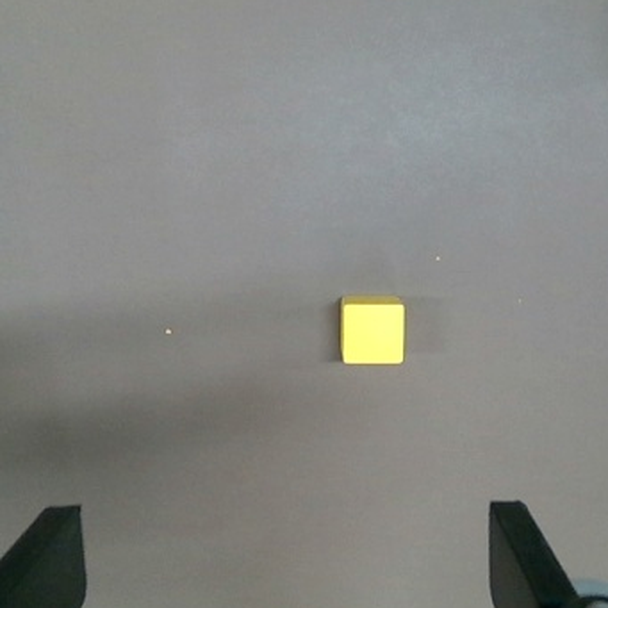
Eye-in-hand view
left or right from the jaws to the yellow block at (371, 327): right
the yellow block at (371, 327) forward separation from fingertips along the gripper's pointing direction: 16.0 in
